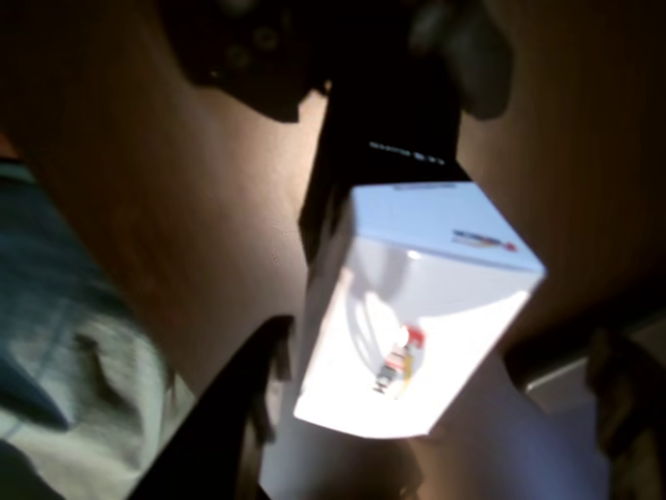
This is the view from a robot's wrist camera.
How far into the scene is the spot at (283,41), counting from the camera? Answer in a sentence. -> From the lens, the spot at (283,41) is about 3.6 in away.
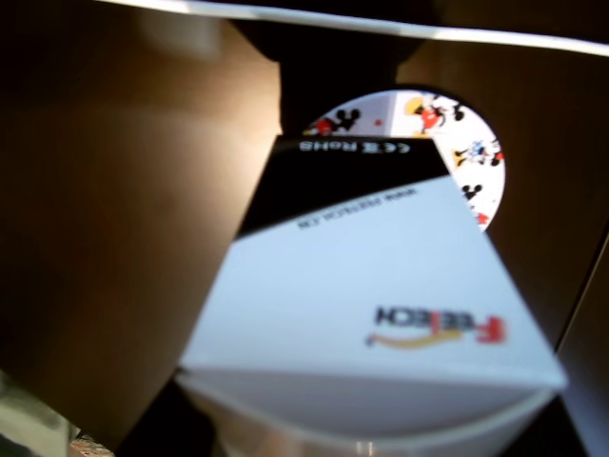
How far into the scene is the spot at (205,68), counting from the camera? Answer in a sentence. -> From the lens, the spot at (205,68) is about 4.7 in away.
